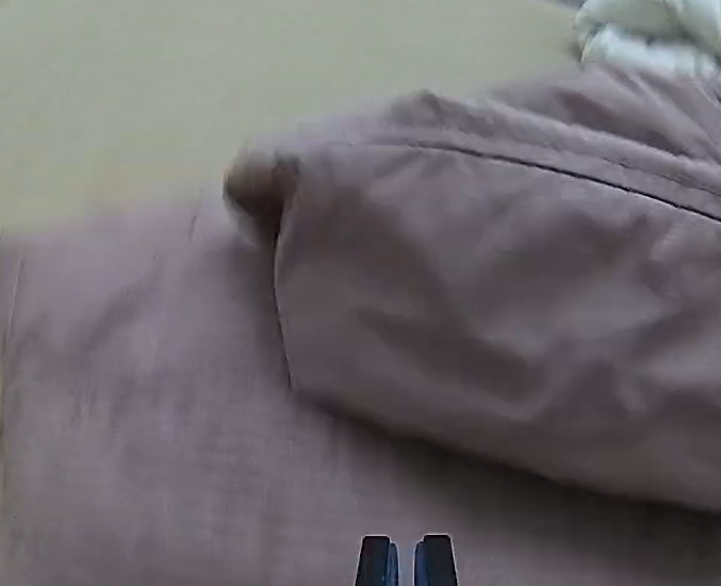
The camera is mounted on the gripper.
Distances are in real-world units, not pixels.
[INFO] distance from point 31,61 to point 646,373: 48.5 cm
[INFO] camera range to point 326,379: 18.9 cm
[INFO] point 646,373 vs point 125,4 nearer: point 646,373
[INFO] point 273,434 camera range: 18.6 cm
